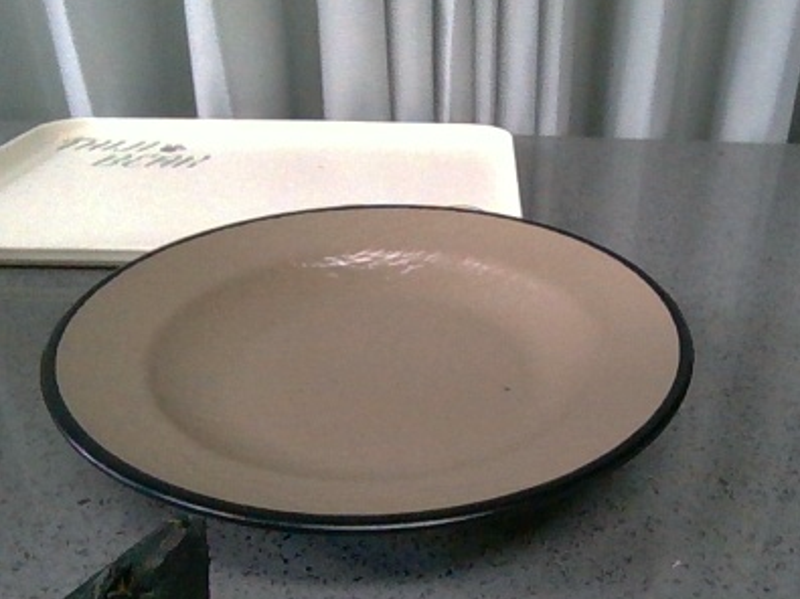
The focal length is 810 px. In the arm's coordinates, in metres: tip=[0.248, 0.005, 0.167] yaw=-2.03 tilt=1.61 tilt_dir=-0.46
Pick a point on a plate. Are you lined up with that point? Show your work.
Plate: at (377, 365)
Going straight down, the gripper lands: below the picture
Error right in the picture: about -0.040 m
Error up in the picture: about 0.208 m
Picture right, in the arm's axes = (cos(yaw), sin(yaw)) = (cos(-2.03), sin(-2.03)) = (-0.443, -0.896)
Picture up, in the arm's axes = (-sin(yaw), cos(yaw)) = (0.896, -0.443)
Move = error right * picture right + error up * picture up = -0.040 * (-0.443, -0.896) + 0.208 * (0.896, -0.443) = (0.204, -0.056) m
Target = tip + move = (0.248, 0.005) + (0.204, -0.056) = (0.452, -0.051) m
Distance to move = sqrt(0.204^2 + (-0.056)^2) = 0.212 m
Lined up (within 0.02 m)? 0.212 >= 0.02, so no
